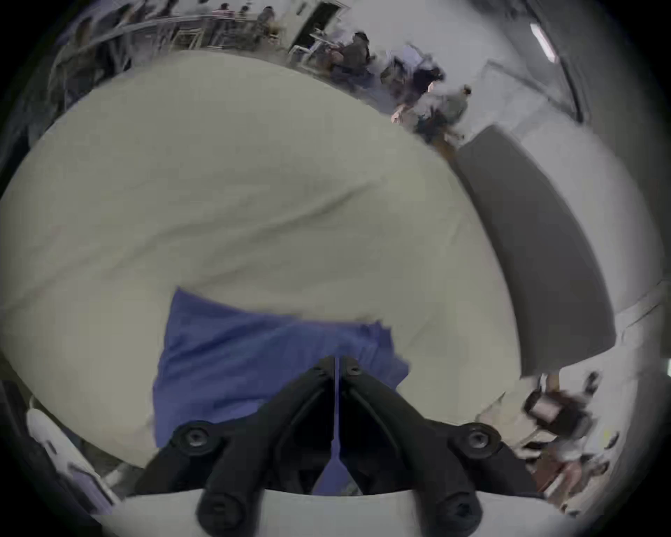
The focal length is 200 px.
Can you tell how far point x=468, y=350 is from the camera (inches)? ~12.9in
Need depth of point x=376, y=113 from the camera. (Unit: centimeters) ~76.9cm
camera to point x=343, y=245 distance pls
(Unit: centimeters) ~30.3cm
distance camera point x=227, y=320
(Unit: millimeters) ~188mm
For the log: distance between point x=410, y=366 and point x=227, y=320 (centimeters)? ~25.2cm
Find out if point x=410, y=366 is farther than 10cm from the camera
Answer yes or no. yes
